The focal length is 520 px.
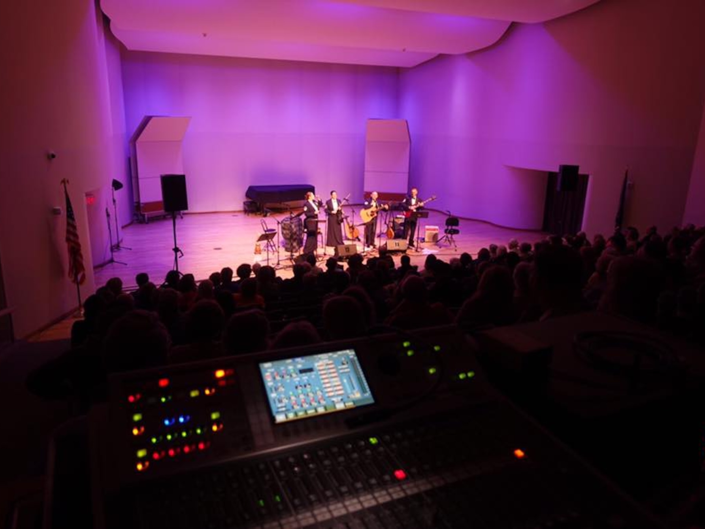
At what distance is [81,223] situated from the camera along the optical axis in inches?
319

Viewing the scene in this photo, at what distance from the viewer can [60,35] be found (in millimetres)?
7377

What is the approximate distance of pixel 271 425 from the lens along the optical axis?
1393 mm

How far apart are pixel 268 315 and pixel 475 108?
11466mm

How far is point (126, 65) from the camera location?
49.0 ft

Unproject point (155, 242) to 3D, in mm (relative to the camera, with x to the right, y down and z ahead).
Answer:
(-4658, -518, 12326)

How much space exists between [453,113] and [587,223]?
5.82 m

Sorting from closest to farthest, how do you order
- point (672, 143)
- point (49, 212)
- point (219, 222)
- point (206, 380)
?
point (206, 380)
point (49, 212)
point (672, 143)
point (219, 222)

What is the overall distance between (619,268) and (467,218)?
1310 centimetres

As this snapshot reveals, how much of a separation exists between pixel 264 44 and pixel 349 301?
13104mm

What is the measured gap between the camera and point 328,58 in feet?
51.7

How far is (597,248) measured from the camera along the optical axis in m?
6.85

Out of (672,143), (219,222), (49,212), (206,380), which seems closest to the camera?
(206,380)

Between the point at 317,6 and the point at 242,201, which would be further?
the point at 242,201

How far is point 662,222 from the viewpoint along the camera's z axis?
10050 mm

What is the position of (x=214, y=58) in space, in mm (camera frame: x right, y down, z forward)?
(-4177, -6232, 15835)

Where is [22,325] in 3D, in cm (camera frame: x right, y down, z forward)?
(-405, 75, 636)

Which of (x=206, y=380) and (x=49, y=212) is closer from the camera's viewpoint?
(x=206, y=380)

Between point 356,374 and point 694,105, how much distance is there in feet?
33.3

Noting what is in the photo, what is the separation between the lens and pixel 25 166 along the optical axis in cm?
643

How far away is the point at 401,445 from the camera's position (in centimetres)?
143

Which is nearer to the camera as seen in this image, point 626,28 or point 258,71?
point 626,28

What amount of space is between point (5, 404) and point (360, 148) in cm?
1536
